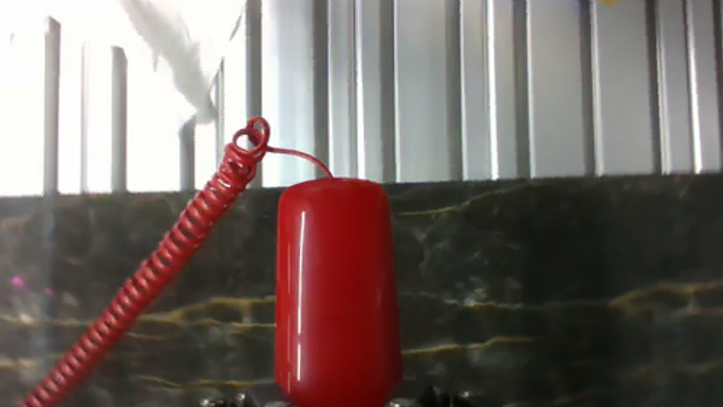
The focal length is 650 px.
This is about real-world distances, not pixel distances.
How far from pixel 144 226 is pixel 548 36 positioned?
0.888 ft

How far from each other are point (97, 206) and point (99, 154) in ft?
0.105

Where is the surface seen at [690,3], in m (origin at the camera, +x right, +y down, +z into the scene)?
(0.200, -0.121, 0.404)

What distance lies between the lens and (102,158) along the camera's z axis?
396 mm

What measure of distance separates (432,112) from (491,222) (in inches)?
2.97

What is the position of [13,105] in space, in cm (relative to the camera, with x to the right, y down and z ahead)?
(-21.2, -6.0, 39.9)

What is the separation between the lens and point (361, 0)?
0.405 metres

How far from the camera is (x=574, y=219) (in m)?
0.392

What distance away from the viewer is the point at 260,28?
40.3 centimetres

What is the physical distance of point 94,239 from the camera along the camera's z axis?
1.283 feet

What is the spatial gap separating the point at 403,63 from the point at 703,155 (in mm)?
187

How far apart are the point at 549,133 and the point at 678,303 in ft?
0.407

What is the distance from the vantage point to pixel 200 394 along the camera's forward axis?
38.3 cm

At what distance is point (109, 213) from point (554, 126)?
0.273 meters

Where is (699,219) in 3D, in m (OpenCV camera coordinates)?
(0.199, 0.009, 0.392)

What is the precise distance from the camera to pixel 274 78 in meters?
0.401

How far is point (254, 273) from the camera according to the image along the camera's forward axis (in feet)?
1.277

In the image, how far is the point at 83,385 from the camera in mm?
383
